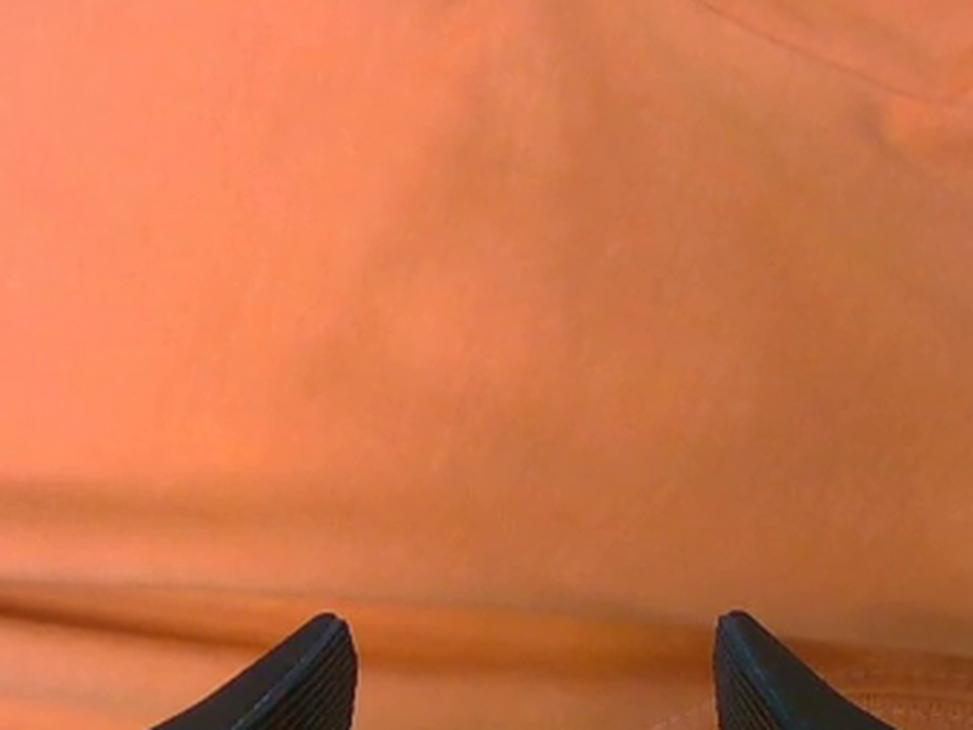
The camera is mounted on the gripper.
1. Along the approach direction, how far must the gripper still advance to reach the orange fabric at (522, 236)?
8.1 centimeters.
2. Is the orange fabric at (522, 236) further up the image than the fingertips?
Yes.
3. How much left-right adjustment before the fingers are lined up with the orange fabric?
Left 0.3 centimeters.
